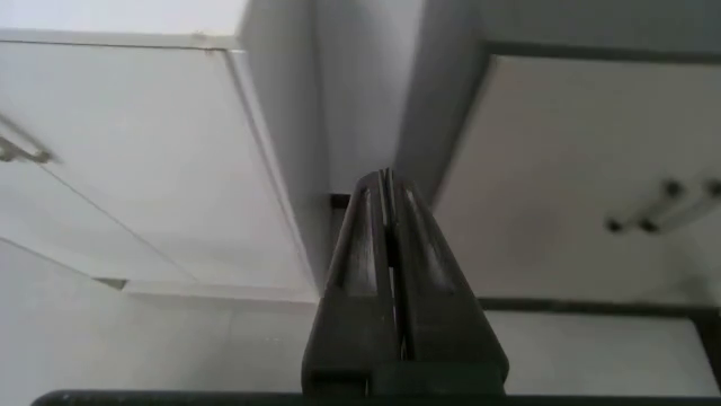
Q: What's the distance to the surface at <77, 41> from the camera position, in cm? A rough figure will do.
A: 29 centimetres
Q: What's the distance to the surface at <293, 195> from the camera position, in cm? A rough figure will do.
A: 53 centimetres
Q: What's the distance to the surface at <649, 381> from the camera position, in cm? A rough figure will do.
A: 101 centimetres
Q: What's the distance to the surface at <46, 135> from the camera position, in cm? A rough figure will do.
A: 40 centimetres
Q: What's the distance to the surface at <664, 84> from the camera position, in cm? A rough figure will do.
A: 32 centimetres
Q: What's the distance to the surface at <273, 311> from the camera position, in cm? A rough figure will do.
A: 105 centimetres
